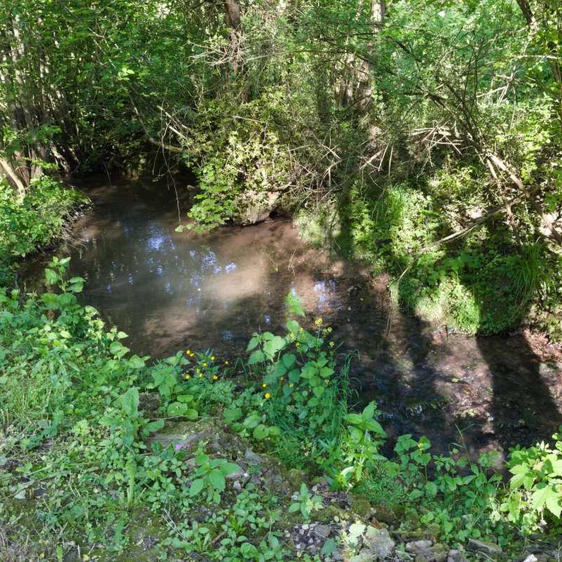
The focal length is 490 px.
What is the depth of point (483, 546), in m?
3.051
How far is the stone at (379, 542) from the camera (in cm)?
289.1
